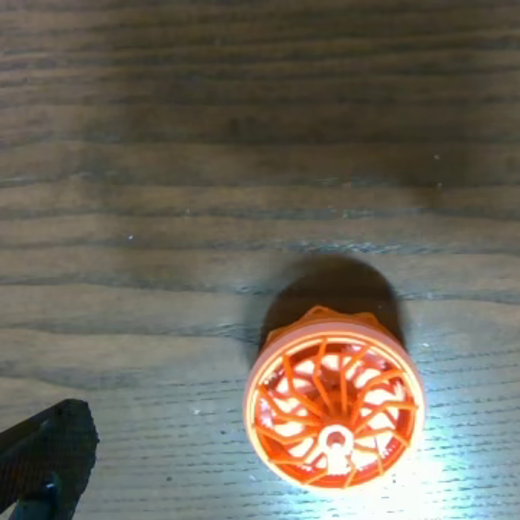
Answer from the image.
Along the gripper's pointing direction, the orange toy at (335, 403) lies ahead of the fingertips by 1.0 in.
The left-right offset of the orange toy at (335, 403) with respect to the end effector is 0.3 in to the right.
